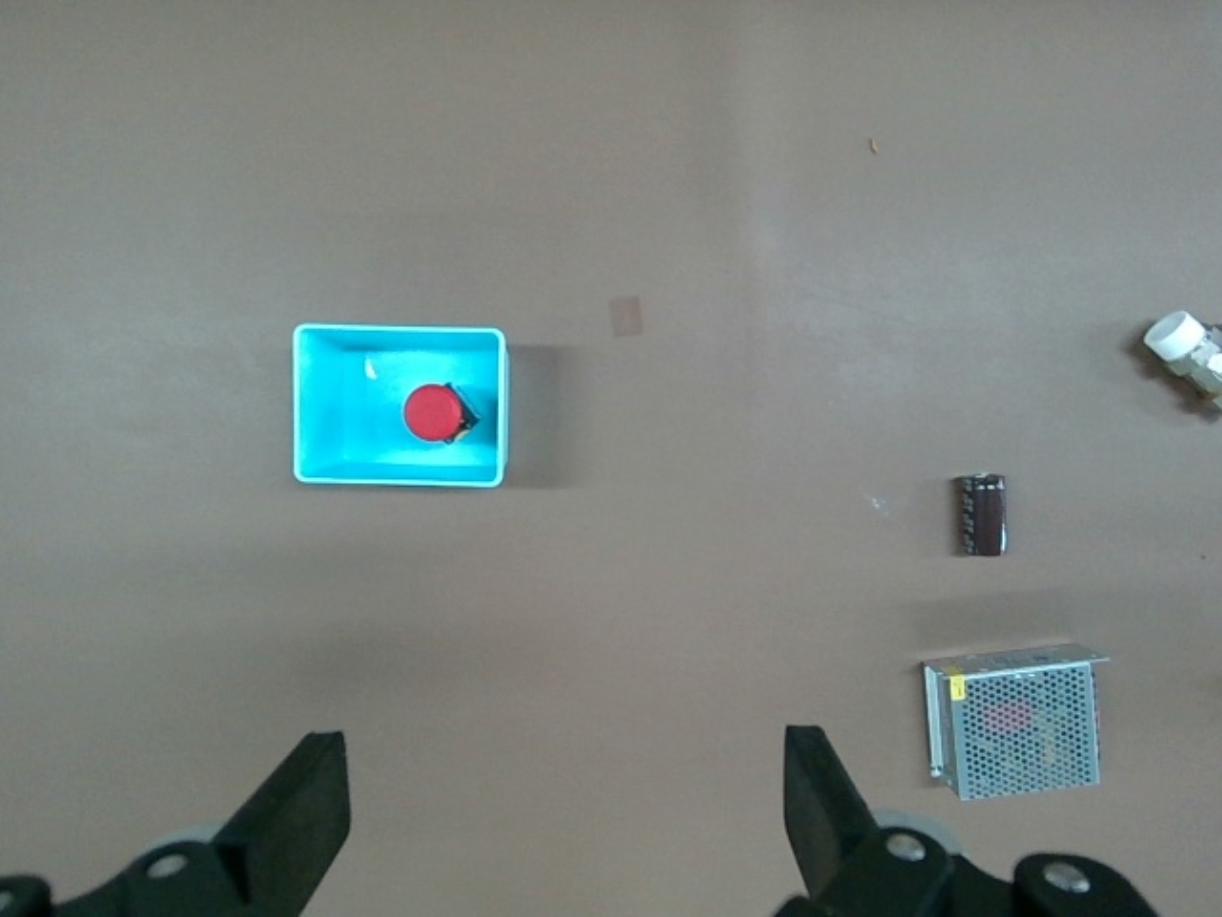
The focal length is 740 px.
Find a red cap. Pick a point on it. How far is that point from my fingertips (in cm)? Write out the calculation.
Where the fingertips would meet: at (570, 746), depth ≈ 16.4 cm
Red cap: at (434, 409), depth ≈ 50.0 cm
Ahead = object depth - fingertip depth = 50.0 - 16.4 = 33.6 cm
Right of the fingertips ≈ -11.3 cm
Down from the fingertips ≈ -10.1 cm
Straight-line distance = √(ahead² + right² + down²) = √(33.6² + (-11.3)² + (-10.1)²) = 36.9 cm
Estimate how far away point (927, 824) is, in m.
0.601
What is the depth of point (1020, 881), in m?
0.100
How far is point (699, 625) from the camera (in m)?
0.589
